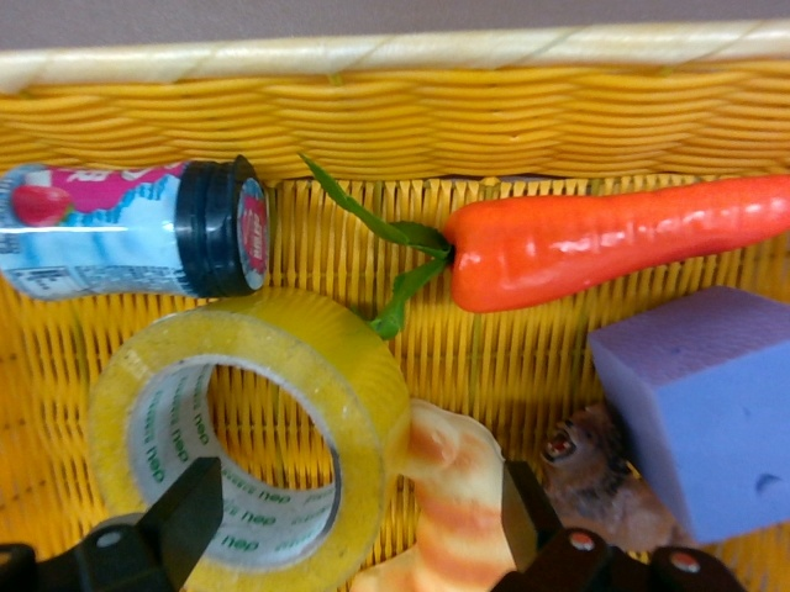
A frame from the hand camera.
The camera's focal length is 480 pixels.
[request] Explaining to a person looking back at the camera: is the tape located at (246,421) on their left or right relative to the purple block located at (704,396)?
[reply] Right
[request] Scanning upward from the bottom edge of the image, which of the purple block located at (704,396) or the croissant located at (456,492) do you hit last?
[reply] The purple block
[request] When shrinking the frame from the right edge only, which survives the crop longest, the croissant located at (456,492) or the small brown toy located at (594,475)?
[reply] The croissant
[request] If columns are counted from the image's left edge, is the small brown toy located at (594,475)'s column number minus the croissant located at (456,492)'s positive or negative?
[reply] Positive
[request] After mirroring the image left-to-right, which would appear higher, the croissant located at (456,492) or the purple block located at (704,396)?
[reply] The purple block
